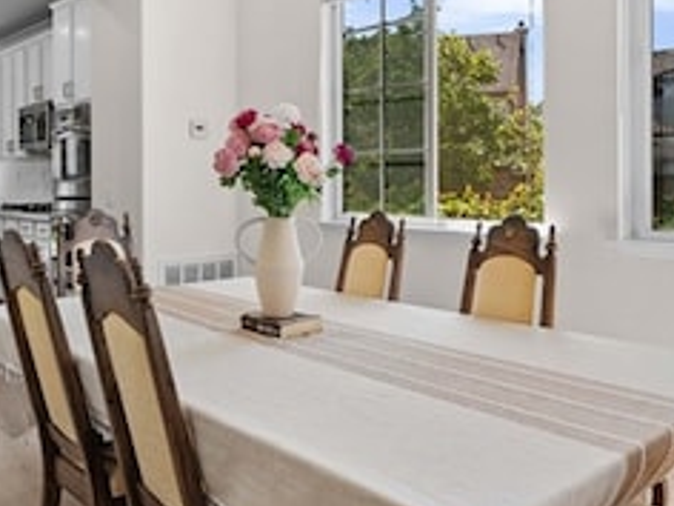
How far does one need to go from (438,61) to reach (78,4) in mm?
3026

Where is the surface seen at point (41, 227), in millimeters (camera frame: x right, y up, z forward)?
(-2165, 223, 5819)

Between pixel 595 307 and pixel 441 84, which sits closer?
pixel 595 307

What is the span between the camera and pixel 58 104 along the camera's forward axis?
18.6 feet

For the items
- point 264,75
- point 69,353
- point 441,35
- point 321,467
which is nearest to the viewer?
point 321,467

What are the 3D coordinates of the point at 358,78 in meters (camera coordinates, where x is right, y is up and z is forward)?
(0.13, 0.95, 4.03)

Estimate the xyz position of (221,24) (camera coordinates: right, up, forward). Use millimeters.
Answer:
(-671, 1379, 4481)

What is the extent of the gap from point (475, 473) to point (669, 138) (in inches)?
78.1

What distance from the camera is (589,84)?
2755 millimetres

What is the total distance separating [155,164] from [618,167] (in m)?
2.61

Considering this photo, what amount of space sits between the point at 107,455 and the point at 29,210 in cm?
507

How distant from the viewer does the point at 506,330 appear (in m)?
2.08

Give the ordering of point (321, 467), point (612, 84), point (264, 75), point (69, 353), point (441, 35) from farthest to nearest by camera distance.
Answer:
1. point (264, 75)
2. point (441, 35)
3. point (612, 84)
4. point (69, 353)
5. point (321, 467)

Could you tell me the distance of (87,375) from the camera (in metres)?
1.79

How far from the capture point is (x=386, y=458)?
1.19 meters

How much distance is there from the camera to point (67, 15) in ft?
18.1

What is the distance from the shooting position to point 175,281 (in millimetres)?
4427

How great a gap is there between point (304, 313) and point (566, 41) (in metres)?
1.48

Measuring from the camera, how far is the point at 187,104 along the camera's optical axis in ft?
14.4

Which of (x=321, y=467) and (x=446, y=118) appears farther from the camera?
(x=446, y=118)

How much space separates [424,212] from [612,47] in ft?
4.31

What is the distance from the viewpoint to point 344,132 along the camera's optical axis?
4142 mm

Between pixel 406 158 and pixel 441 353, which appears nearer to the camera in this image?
pixel 441 353
